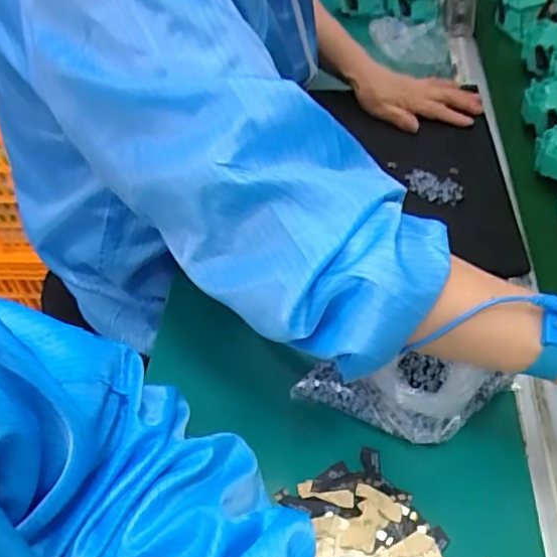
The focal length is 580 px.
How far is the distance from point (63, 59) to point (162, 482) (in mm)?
286

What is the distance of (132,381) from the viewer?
1.134 feet

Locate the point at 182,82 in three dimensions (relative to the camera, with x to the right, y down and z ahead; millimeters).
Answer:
(-56, -110, 377)

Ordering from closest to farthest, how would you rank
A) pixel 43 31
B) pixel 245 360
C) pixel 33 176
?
pixel 43 31, pixel 245 360, pixel 33 176

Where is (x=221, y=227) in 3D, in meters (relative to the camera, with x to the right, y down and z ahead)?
(-0.035, -0.028, 0.380)

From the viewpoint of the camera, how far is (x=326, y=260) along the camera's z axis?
1.116 ft

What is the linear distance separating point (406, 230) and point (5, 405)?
9.46 inches

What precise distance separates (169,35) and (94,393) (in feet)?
0.709

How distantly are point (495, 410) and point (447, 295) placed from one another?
128 millimetres

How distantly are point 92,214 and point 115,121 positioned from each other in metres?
0.168

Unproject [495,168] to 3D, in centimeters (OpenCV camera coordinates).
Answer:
(23.8, -11.1, 66.4)

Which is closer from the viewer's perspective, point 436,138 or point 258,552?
point 258,552

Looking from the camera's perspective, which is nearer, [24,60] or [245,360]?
[24,60]

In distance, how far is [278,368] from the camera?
48.6 cm

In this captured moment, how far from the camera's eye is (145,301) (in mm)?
632

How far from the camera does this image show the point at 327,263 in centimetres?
34.1

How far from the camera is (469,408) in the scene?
0.422 m

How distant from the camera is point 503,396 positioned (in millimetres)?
438

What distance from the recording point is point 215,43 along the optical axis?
38.2 cm

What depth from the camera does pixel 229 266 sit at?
38.2 centimetres

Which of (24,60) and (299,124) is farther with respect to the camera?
(24,60)

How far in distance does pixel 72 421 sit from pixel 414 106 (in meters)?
0.595

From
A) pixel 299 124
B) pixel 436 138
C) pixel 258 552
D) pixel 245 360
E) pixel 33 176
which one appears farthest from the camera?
pixel 436 138
